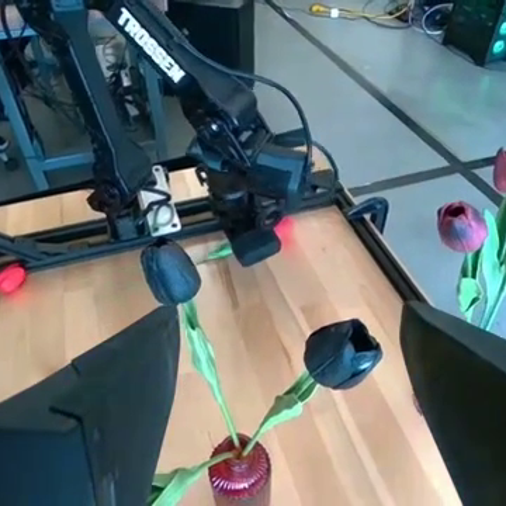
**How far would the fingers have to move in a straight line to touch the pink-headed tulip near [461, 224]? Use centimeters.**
approx 24.9 centimeters

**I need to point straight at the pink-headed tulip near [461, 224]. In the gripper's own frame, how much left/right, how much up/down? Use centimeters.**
The in-plane displacement from the gripper axis to the pink-headed tulip near [461, 224] amounts to 14.1 centimeters to the right and 3.8 centimeters down.

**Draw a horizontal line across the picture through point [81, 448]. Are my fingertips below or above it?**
The fingertips appear above point [81, 448] in the picture.

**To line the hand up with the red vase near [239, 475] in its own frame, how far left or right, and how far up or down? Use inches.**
The sideways and vertical offset from the gripper's axis to the red vase near [239, 475] is 0.5 inches to the left and 10.8 inches down.

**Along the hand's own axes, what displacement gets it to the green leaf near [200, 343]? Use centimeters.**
Using the gripper's own axes, the move from the fingertips to the green leaf near [200, 343] is 4.0 centimeters to the left, 12.2 centimeters down and 18.7 centimeters forward.

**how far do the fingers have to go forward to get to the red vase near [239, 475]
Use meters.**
Around 0.210 meters forward.

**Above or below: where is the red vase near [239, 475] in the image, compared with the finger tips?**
The red vase near [239, 475] appears below the finger tips in the image.

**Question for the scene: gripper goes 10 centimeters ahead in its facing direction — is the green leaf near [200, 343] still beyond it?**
yes

